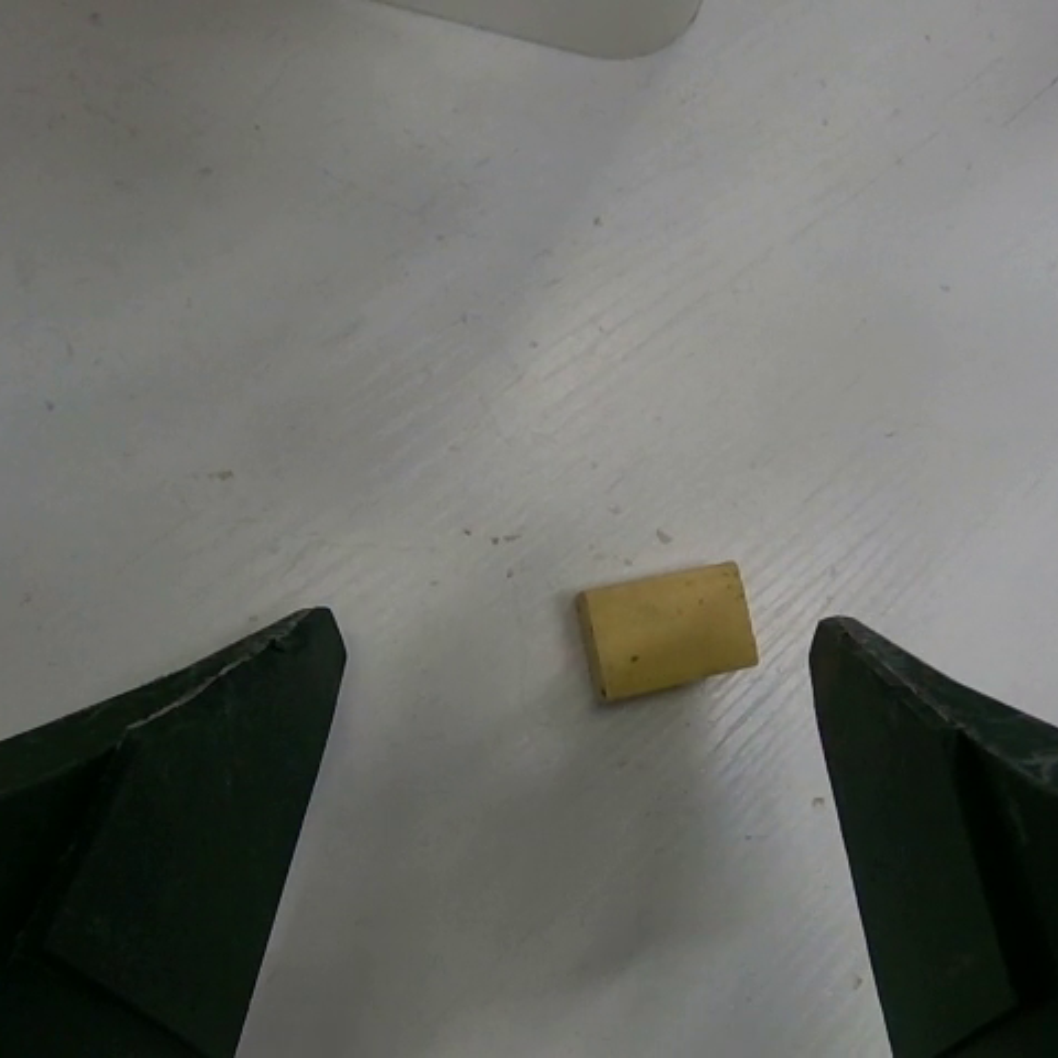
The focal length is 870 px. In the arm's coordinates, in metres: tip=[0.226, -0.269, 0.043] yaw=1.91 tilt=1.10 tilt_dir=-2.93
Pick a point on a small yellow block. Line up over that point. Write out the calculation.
Small yellow block: pixel (671, 629)
Going straight down, the gripper lands at: (545, 646)
Gap right in the image ≈ 0.023 m
Gap up in the image ≈ 0.003 m
Image right, in the arm's axes = (cos(yaw), sin(yaw)) = (cos(1.91), sin(1.91)) = (-0.333, 0.943)
Image up, in the arm's axes = (-sin(yaw), cos(yaw)) = (-0.943, -0.333)
Move = gap right · image right + gap up · image up = 0.023 · (-0.333, 0.943) + 0.003 · (-0.943, -0.333) = (-0.010, 0.021) m
Target = tip + move = (0.226, -0.269) + (-0.010, 0.021) = (0.216, -0.248) m
Length of the move = √((-0.010)² + 0.021²) = 0.023 m
Lined up before the move (within 0.02 m)? 0.023 ≥ 0.02, so no
